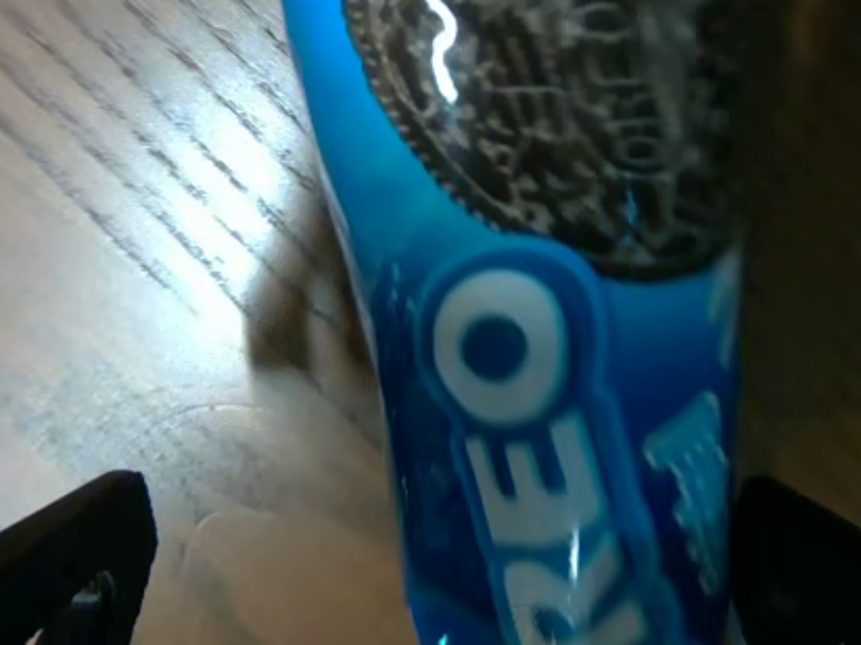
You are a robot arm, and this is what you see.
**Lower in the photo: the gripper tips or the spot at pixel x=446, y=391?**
the gripper tips

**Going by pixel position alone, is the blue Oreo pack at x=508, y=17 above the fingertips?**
yes

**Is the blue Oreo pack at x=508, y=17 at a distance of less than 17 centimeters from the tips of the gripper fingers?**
yes

